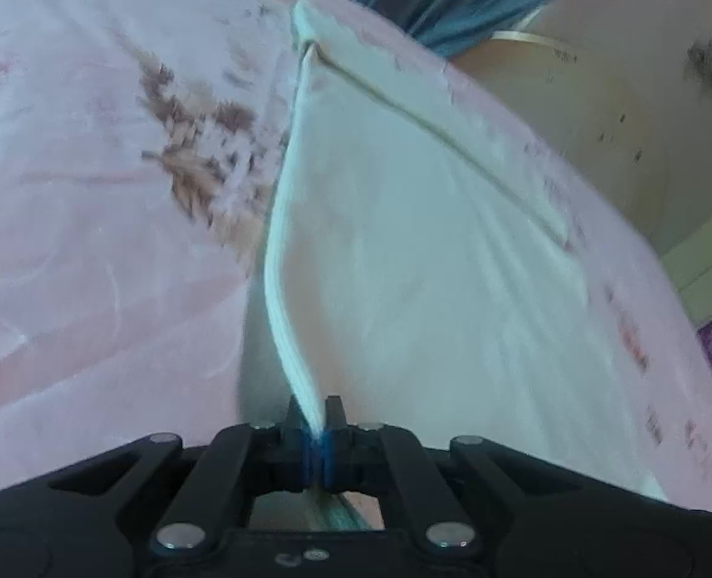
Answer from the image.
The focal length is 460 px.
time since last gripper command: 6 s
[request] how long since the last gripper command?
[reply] It's been 6 s since the last gripper command.
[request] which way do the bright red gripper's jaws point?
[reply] The gripper isn't red, it's black, and its jaws point up into the frame.
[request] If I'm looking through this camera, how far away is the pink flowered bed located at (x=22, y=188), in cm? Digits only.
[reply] 12.8
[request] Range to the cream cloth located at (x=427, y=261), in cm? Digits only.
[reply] 26.9
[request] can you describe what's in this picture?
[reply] A black gripper pinches a pale cloth lying on a pink surface with a brownish floral print, with some blue fabric and a round beige object at the top right.
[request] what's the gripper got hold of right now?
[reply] It's pinching the edge of a pale, whitish piece of fabric.
